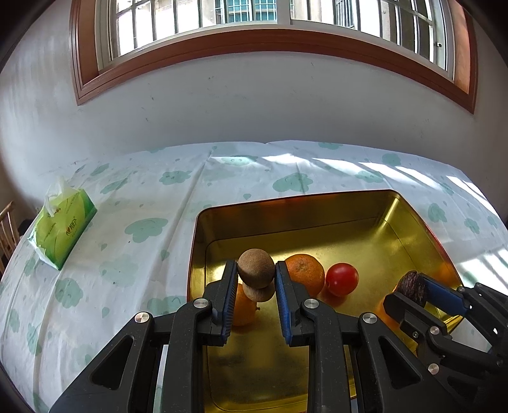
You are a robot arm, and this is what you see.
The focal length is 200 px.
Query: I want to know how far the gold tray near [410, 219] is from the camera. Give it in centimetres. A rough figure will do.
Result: The depth is 17 cm.
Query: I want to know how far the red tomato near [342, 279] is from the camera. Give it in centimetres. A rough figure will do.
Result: The depth is 15 cm.
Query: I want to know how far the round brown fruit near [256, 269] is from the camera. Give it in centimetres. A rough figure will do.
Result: The depth is 11 cm.
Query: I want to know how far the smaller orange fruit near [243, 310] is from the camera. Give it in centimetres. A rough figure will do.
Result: The depth is 14 cm.
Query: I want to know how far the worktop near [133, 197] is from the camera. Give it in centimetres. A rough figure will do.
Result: The depth is 29 cm.
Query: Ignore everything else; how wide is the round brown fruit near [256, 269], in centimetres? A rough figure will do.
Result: 2 cm wide.
